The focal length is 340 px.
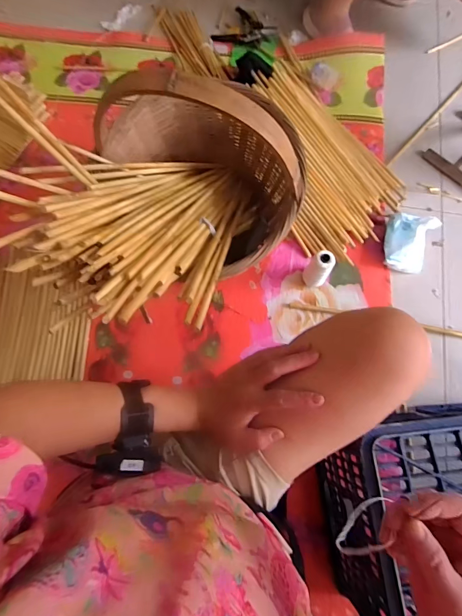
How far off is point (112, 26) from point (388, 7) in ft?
3.033

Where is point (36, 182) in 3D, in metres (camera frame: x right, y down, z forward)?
(-0.308, -0.198, 0.537)

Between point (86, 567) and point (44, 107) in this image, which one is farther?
point (44, 107)

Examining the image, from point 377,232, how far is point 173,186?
1.711ft

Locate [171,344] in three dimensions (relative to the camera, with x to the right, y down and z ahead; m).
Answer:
(-0.138, 0.083, 0.787)

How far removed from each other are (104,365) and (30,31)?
3.666 feet

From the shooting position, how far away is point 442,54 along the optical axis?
111.3 cm

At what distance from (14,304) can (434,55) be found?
1455 millimetres

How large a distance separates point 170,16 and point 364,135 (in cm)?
73.2

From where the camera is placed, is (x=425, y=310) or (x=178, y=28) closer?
(x=425, y=310)

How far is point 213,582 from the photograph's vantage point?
8.93 inches

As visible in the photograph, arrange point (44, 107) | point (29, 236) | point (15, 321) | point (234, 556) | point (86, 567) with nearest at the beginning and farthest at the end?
point (86, 567), point (234, 556), point (29, 236), point (15, 321), point (44, 107)

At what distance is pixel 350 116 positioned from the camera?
0.995 metres

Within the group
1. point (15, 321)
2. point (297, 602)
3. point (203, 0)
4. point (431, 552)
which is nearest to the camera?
point (431, 552)

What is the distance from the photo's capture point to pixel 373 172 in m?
0.910

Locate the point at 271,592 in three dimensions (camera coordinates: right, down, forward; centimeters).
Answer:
(3.5, 24.9, 29.7)

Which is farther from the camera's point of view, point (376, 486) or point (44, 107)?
point (44, 107)

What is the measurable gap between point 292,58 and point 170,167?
2.159 feet

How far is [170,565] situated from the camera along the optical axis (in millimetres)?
218

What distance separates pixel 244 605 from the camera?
0.801ft

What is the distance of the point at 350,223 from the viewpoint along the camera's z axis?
33.55 inches

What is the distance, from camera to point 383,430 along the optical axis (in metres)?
0.488

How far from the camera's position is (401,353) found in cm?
35.3
